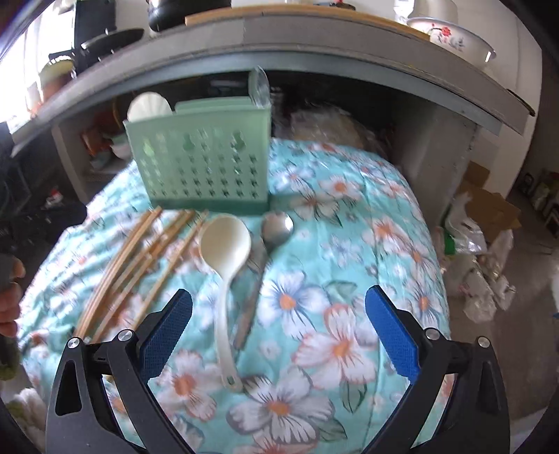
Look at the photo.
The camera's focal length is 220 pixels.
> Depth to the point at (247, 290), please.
approx. 200 millimeters
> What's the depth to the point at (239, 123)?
approx. 201 millimeters
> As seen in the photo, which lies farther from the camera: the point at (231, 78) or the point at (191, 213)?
the point at (231, 78)
